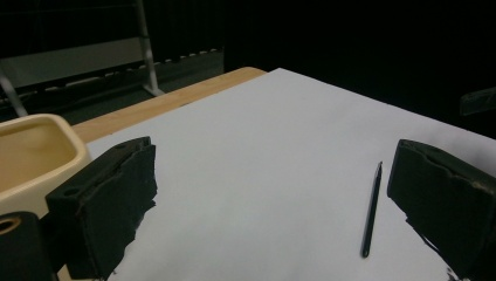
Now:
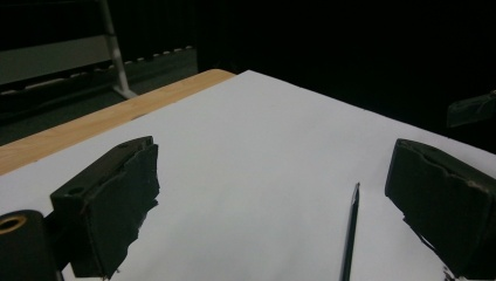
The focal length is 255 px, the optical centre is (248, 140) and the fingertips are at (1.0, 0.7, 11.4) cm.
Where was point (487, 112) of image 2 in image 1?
[494, 103]
